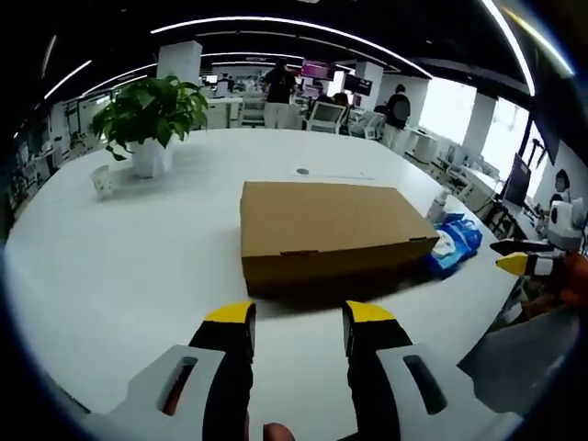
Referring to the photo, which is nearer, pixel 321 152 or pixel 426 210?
pixel 426 210

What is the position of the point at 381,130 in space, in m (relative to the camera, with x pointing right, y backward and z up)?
(1.569, -3.257, 1.704)

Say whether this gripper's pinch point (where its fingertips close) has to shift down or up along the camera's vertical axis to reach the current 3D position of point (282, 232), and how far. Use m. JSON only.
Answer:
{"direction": "up", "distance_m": 0.034}

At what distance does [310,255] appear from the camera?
0.208 m

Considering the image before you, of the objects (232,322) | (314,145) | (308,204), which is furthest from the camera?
(314,145)

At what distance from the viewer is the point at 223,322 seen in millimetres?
80

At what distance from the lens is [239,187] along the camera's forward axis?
1.501 feet

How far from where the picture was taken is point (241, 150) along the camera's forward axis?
0.671 meters

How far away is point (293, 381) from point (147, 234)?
0.348 meters

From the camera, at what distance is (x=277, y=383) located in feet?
0.510

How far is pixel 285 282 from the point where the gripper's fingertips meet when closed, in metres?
0.118

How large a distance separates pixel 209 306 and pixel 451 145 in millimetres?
4968

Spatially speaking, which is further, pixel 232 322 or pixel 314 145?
pixel 314 145

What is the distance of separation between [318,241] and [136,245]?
1.078ft

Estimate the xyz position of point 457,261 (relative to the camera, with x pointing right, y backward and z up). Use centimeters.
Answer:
(31.9, -29.4, -8.7)

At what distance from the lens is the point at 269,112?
100.52 inches

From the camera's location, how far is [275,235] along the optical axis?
217 millimetres

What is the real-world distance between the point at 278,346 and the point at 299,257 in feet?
0.372

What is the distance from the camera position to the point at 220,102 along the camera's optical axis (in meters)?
2.431

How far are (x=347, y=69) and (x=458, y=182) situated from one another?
5588 mm

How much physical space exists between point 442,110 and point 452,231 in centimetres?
544.1

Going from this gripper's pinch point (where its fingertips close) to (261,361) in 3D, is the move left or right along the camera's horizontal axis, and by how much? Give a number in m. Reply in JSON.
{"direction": "left", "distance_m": 0.042}

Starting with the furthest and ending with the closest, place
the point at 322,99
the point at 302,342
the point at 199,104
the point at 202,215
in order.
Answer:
the point at 322,99
the point at 199,104
the point at 202,215
the point at 302,342

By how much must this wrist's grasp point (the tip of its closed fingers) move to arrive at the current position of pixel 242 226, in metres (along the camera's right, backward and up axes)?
(-0.067, -0.100, 0.041)

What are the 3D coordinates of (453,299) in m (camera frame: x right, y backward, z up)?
(0.290, -0.259, -0.154)

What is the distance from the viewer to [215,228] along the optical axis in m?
0.335

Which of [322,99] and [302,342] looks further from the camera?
[322,99]
